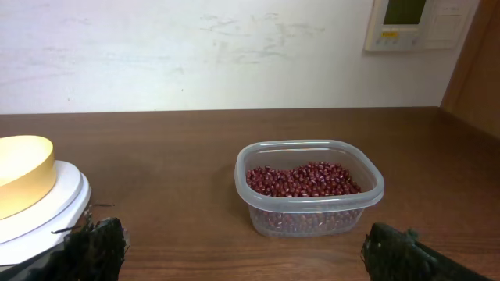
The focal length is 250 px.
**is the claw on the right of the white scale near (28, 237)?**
yep

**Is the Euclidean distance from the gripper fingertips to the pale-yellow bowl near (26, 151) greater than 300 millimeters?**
yep

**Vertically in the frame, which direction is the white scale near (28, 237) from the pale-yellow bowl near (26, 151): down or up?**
down

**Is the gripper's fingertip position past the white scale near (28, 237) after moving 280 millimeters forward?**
yep

